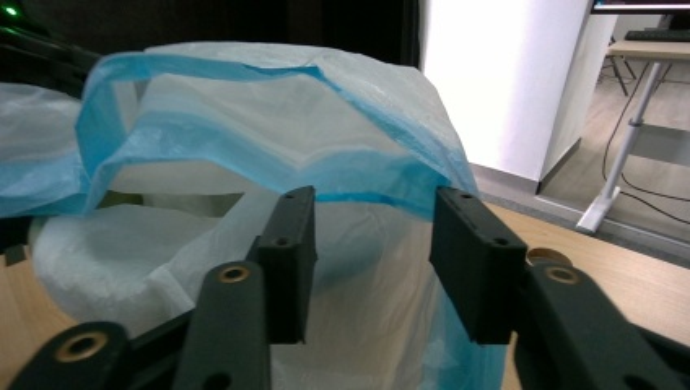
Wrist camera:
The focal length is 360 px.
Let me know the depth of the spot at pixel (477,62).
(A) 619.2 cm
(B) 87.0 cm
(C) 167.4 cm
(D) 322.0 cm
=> (C)
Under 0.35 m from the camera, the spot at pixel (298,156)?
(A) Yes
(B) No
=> (A)
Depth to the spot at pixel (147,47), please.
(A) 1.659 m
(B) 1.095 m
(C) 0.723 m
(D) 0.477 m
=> (B)
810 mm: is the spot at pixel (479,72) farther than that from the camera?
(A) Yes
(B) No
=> (A)
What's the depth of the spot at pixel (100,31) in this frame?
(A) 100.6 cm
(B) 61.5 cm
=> (A)
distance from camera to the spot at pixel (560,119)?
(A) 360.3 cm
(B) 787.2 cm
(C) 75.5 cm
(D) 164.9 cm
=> (D)
